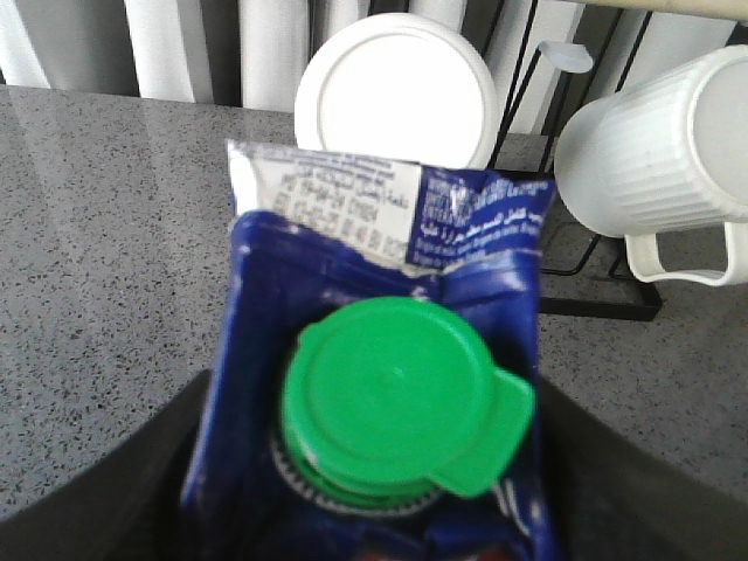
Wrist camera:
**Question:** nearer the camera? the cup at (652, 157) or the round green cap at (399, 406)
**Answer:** The closer one is the round green cap.

